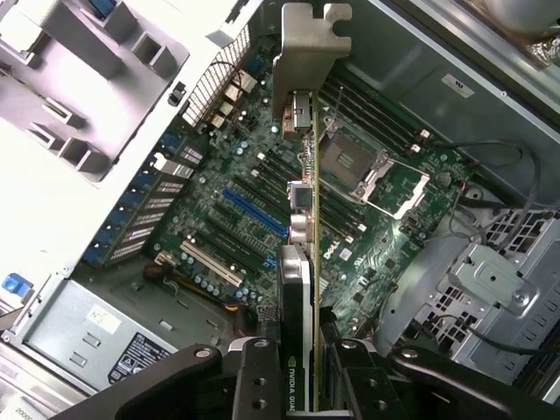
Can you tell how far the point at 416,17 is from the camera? 27cm.
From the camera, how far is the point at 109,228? 31cm.
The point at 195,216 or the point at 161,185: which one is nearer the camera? The point at 161,185.
